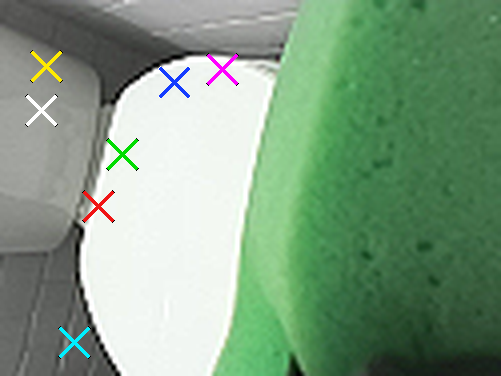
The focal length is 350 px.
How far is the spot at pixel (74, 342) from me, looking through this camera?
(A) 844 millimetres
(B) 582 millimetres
(A) 844 millimetres

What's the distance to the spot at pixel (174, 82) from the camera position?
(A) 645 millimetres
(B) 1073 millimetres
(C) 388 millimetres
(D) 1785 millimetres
(C) 388 millimetres

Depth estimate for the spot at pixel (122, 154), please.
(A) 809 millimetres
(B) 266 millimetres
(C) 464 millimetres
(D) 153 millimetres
(C) 464 millimetres

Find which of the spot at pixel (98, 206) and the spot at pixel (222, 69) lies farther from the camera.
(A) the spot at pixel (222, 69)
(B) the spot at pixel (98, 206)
(B) the spot at pixel (98, 206)

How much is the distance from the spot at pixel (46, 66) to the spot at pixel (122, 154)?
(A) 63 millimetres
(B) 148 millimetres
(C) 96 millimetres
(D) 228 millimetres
(D) 228 millimetres

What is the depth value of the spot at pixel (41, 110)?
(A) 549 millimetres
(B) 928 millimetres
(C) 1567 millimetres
(A) 549 millimetres

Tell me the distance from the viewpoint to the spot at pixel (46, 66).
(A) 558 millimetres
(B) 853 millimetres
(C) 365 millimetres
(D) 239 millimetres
(A) 558 millimetres

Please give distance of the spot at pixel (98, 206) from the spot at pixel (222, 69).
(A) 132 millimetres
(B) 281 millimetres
(B) 281 millimetres

